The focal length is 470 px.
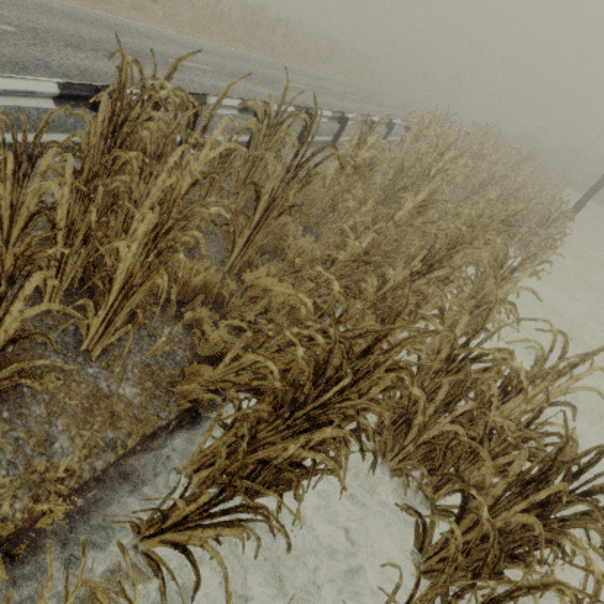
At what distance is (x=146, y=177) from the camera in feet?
12.3

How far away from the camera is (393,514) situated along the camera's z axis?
15.0 feet

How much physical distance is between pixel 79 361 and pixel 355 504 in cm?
270

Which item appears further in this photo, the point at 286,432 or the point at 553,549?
the point at 553,549

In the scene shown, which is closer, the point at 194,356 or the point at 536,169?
the point at 194,356

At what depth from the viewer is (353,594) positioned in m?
3.76

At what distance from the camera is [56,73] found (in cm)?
670

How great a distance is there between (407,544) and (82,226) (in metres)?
3.77

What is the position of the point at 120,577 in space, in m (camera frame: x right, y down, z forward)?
(-1.09, 1.62, 2.80)

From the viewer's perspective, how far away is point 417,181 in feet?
31.8

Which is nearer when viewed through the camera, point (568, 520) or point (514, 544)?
point (568, 520)

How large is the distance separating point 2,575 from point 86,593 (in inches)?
22.3

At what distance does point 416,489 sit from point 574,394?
556cm

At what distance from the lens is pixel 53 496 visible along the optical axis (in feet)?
8.82

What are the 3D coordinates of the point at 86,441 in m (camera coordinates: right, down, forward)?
(-1.45, 0.93, 3.04)

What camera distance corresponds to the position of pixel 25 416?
9.29ft

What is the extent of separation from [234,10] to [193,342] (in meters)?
22.9

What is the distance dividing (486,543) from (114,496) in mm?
2592

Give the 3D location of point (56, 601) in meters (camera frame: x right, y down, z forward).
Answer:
(-1.39, 1.67, 2.60)

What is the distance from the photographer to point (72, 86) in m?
4.87

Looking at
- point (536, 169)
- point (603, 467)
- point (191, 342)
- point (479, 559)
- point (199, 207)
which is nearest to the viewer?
point (199, 207)

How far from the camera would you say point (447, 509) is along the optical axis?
4364 millimetres

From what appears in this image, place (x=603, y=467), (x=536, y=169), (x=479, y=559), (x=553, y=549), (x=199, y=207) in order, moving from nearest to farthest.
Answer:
(x=199, y=207) → (x=553, y=549) → (x=479, y=559) → (x=603, y=467) → (x=536, y=169)
